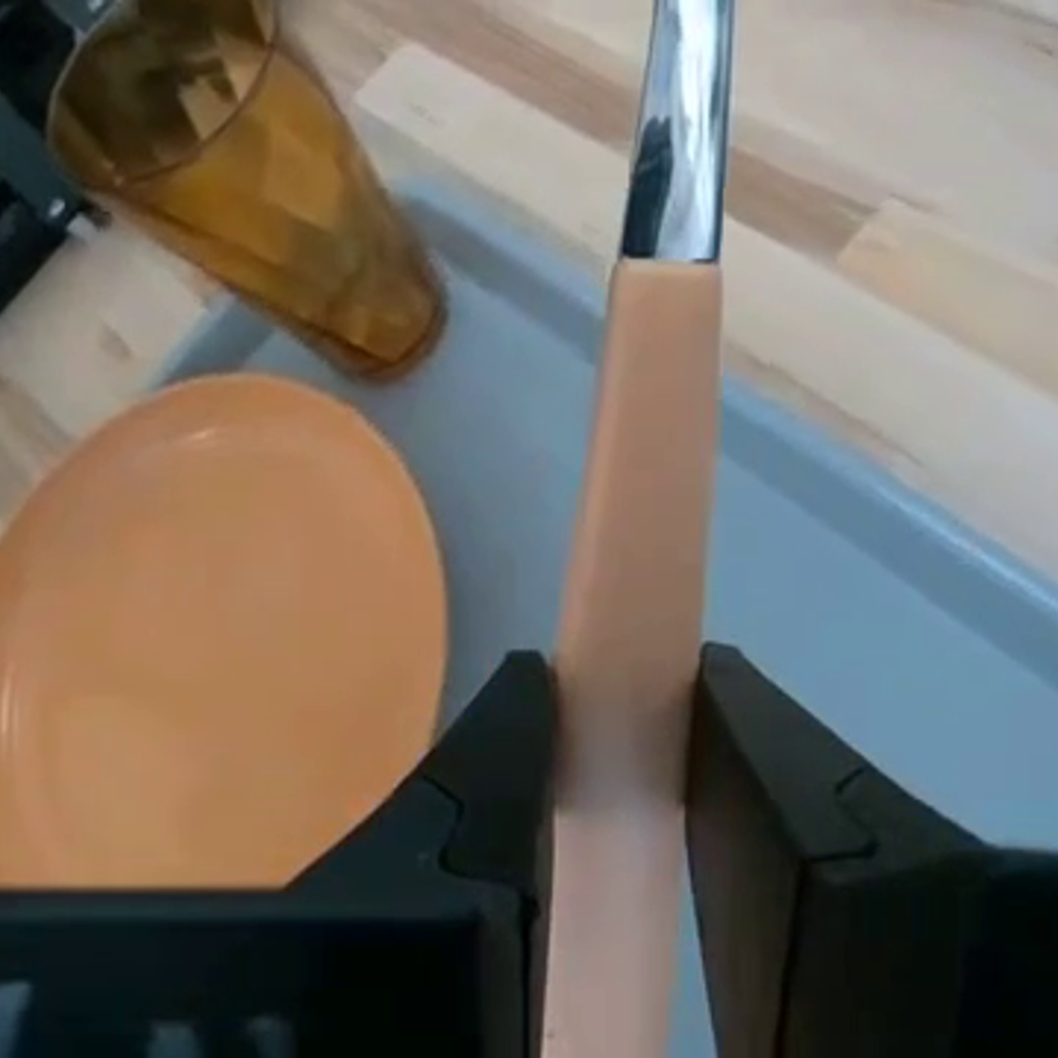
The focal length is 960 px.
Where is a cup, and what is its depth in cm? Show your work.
Pixel: (301, 248)
Edge pixels: (206, 268), (327, 91)
Span in pixels = sqrt((327 - 206)**2 + (268 - 91)**2) = 214 px
Real span ~ 7.4 cm
Depth = focal length * real span / span in pixels = 960 * 7.4 / 214 = 33.2 cm
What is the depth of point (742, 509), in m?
0.350
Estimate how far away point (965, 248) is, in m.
0.354
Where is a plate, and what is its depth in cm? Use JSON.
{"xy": [189, 689], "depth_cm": 41.3}
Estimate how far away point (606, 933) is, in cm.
9.7
